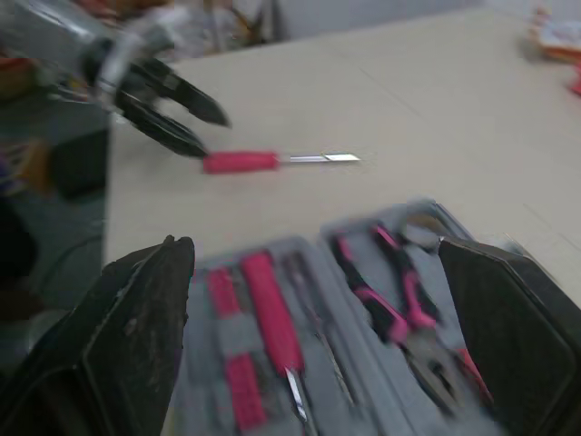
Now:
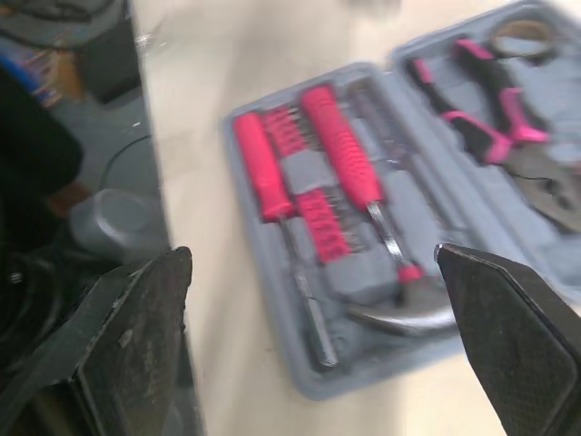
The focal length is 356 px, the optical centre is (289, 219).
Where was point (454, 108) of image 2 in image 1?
[367, 285]
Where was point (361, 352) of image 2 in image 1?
out of view
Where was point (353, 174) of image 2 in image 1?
[277, 343]
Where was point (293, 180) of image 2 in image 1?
[224, 342]
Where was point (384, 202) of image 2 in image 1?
[301, 372]
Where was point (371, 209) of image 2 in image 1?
[290, 378]
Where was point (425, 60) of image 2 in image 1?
[347, 239]
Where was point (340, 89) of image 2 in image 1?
[278, 258]
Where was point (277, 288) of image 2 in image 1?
out of view
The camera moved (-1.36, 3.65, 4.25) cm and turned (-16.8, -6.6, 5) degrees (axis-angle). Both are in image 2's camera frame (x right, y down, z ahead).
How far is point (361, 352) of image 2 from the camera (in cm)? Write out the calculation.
Match in image 1: out of view, so can't triangulate
Estimated depth ≈ 17.2 cm
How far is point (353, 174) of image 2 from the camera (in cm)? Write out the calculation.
Match in image 1: (277, 343)
Lens distortion: small
Without the rotation = (277, 343) rotated by (16.8, 6.6, -5) degrees = (324, 233)
Shift in y = 233 − 174 = 59 px
Pixels from centre = 233 − 219 = 14 px
Depth = (focal length × move down − pixels from centre × move ahead) / shift = (356 × 3.65 − 14 × 4.25) / 59 = (1299.4 − 59.5) / 59 = 1239.9 / 59 = 21.0 cm
